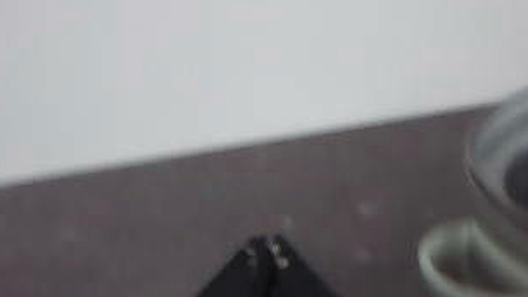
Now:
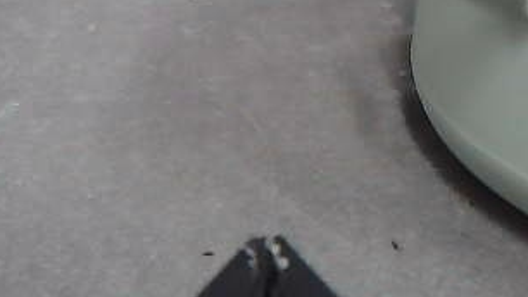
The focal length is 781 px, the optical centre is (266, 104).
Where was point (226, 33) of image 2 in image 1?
out of view
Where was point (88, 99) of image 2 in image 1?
out of view
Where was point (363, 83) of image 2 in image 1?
out of view
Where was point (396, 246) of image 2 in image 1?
out of view
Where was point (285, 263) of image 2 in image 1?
on the gripper
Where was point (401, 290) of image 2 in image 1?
out of view
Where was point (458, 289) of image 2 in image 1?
out of view
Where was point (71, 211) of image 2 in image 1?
out of view
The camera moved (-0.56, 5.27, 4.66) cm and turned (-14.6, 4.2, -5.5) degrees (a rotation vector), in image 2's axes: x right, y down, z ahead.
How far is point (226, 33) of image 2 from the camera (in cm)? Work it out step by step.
Same point in image 1: out of view, so can't triangulate
Depth by eye ≈ 46.5 cm
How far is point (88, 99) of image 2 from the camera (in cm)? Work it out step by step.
Same point in image 1: out of view, so can't triangulate
Depth by eye ≈ 40.7 cm
